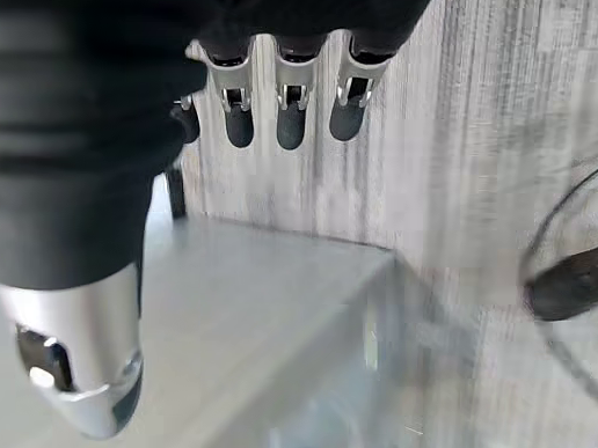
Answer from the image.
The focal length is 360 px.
Let me know the depth of pixel (x=442, y=270). I need it in inches. Answer in JSON.
Answer:
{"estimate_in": 23.4}
Which is farther out, pixel (x=85, y=288) or pixel (x=310, y=380)? Answer in JSON.
Answer:
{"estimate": "pixel (x=310, y=380)"}
Which object has the greater depth, pixel (x=84, y=350) or pixel (x=318, y=371)? Answer in JSON.
Answer:
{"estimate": "pixel (x=318, y=371)"}
